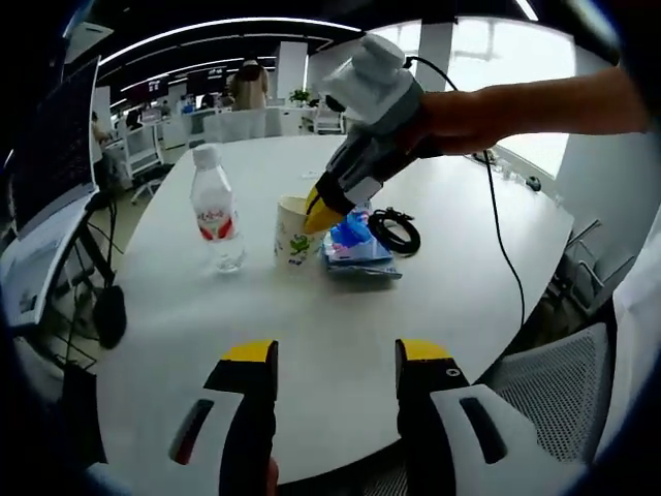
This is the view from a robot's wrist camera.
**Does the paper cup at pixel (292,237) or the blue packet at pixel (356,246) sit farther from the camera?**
the blue packet

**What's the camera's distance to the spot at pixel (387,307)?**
0.267 m

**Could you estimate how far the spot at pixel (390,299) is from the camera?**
0.278 m

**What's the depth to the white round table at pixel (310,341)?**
0.222 m

